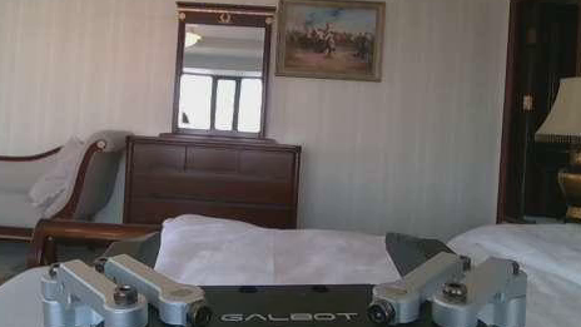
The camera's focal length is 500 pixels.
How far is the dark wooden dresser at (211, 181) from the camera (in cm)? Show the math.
Actual size: about 109.8 cm
Opposite edges: (125, 178), (296, 184)
Size in pixels = sqrt((296 - 125)^2 + (184 - 178)^2) = 171 px
Depth = focal length * actual size / size in pixels = 500 * 109.8 / 171 = 321.1 cm
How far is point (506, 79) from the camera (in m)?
3.536
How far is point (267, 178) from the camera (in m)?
3.156
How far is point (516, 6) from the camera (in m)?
3.473
